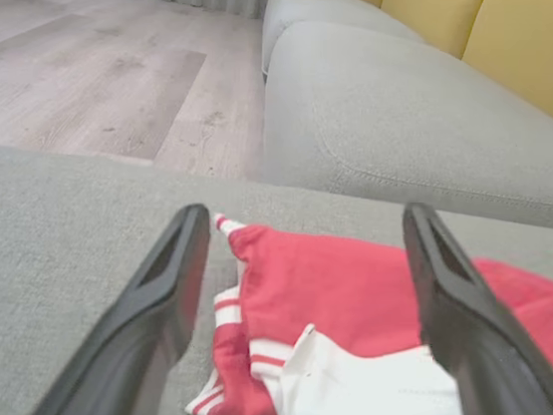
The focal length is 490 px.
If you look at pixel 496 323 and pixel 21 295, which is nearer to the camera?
pixel 496 323

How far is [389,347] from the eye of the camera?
0.22 metres

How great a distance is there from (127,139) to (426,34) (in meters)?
1.21

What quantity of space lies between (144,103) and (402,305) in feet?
4.71

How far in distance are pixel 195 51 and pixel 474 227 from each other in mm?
2054

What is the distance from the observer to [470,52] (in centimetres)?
149.3

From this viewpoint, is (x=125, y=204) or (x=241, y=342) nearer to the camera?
(x=241, y=342)

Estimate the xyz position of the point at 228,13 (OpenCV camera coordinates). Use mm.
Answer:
(-338, -1375, 3395)

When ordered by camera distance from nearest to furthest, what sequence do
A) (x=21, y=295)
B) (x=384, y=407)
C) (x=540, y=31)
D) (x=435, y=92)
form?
(x=384, y=407) < (x=21, y=295) < (x=435, y=92) < (x=540, y=31)

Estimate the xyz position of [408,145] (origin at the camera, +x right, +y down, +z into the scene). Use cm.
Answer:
(16.8, -8.0, 61.2)

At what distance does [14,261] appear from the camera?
0.26 m

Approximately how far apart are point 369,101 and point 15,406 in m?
0.64

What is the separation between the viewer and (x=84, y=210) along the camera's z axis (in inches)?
12.48

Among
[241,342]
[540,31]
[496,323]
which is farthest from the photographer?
[540,31]

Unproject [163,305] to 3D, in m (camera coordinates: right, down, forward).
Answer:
(-0.018, 0.016, 0.079)

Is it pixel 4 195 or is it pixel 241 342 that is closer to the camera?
pixel 241 342

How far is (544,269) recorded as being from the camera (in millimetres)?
344

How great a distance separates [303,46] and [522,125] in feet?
1.84

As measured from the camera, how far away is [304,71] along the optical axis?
94.3cm

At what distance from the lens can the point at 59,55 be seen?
1802mm

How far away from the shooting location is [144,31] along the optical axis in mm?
2389

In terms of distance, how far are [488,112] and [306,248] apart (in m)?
0.67

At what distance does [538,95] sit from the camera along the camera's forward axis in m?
1.10
